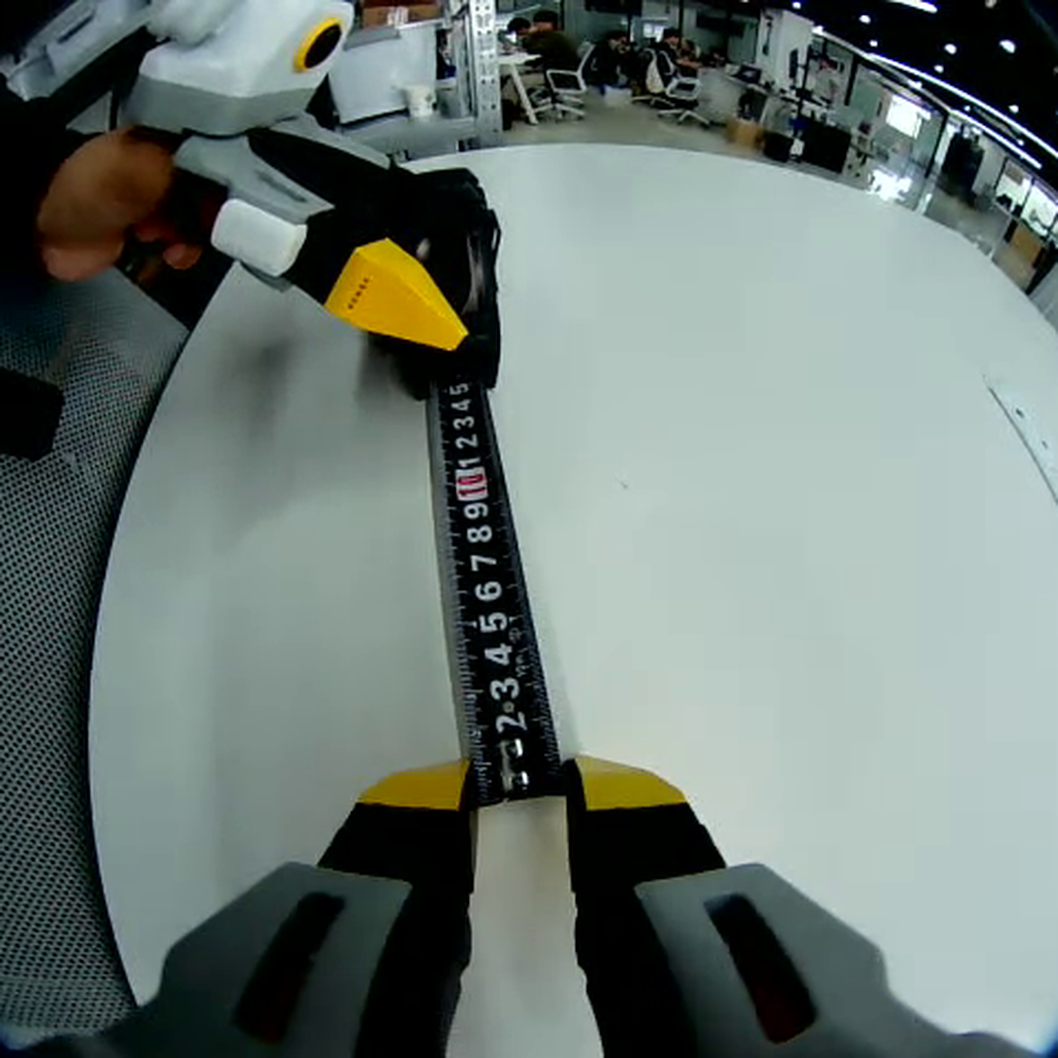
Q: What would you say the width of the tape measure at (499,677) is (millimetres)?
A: 24 mm
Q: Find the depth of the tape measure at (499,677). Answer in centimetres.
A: 12 cm
